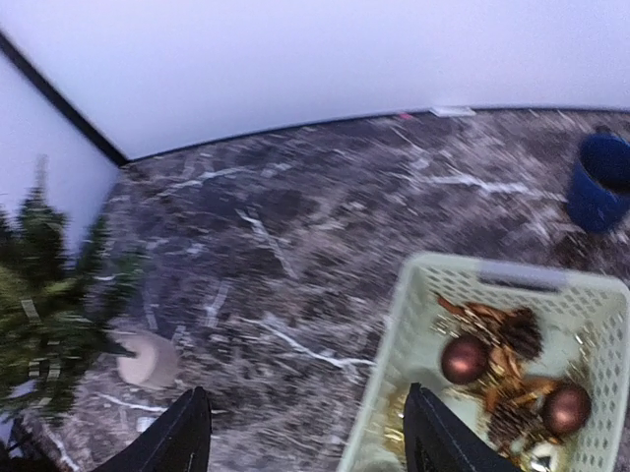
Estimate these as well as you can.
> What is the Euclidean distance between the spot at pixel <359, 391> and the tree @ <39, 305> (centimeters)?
approximately 31.6 centimeters
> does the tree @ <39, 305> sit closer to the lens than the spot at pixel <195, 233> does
yes
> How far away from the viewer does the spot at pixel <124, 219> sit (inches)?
approximately 25.8 inches
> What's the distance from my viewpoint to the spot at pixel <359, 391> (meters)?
approximately 0.319 meters
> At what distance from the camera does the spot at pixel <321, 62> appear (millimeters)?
approximately 476 millimeters
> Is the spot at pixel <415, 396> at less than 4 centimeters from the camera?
no
